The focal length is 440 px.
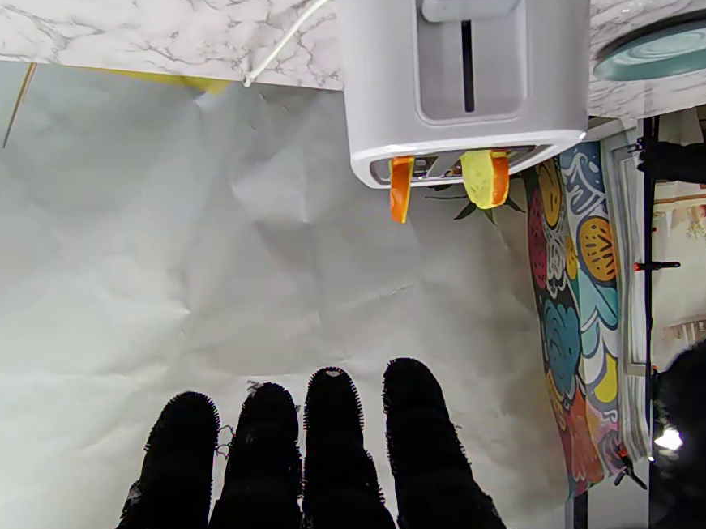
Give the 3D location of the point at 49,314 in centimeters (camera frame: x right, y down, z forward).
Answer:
(-47.3, 7.8, 67.6)

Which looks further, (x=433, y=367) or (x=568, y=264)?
(x=568, y=264)

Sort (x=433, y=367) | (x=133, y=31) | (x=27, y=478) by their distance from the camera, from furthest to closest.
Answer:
(x=433, y=367)
(x=27, y=478)
(x=133, y=31)

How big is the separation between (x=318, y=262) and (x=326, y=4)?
0.600 m

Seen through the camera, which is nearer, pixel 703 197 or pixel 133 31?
pixel 133 31

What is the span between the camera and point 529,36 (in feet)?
0.715

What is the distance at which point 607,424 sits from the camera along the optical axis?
1.268 metres

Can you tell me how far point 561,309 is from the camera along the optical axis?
1258mm

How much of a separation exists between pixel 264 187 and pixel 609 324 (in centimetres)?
105.9

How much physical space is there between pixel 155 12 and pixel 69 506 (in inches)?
30.22

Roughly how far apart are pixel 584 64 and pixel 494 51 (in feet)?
0.155

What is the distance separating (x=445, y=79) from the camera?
0.739 ft

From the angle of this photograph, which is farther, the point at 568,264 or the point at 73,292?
the point at 568,264

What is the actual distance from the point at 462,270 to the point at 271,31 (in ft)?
2.479

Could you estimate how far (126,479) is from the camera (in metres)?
0.759

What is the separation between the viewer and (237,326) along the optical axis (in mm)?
877

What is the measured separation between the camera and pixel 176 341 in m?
0.835

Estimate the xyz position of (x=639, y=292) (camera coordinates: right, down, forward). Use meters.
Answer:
(0.824, 0.082, 1.286)

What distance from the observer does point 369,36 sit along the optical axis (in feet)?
0.751

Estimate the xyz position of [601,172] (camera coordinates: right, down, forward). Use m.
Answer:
(0.737, -0.272, 1.334)

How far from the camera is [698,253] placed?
2.463 meters

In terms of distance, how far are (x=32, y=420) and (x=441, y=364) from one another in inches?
30.68

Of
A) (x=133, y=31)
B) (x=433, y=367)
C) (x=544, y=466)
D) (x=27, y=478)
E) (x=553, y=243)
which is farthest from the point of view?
(x=553, y=243)
